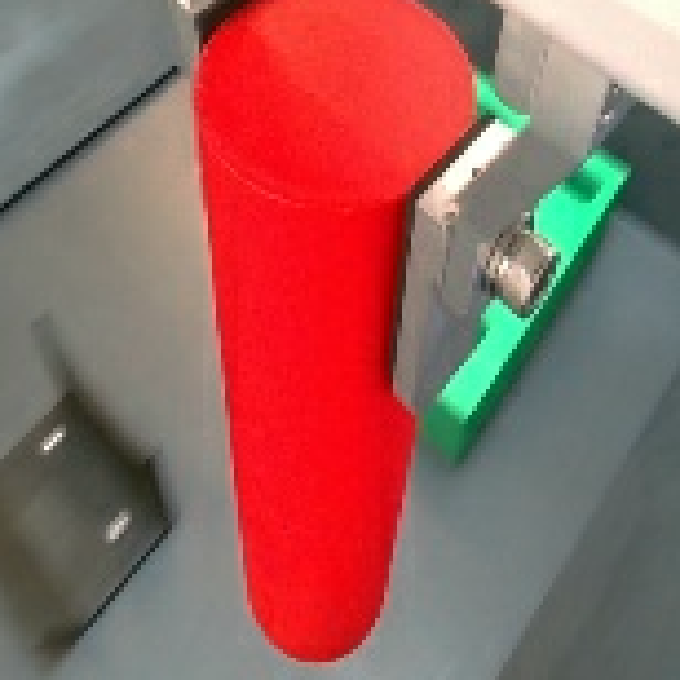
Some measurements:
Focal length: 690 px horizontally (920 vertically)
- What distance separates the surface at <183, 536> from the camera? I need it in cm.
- ~46.3 centimetres.
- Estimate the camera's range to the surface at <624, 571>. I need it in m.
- ~0.421 metres.
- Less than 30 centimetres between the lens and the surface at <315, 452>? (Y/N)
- Y.
